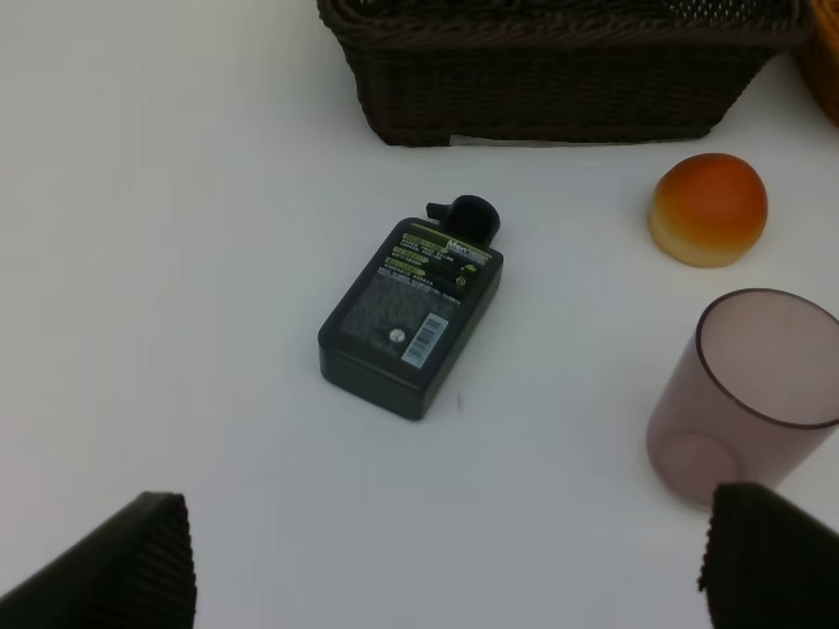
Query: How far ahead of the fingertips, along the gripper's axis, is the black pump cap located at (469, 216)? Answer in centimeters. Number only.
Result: 34
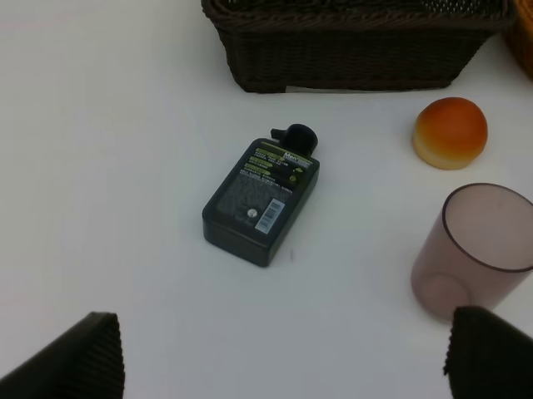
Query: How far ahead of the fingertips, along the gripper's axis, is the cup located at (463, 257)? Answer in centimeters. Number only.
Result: 18
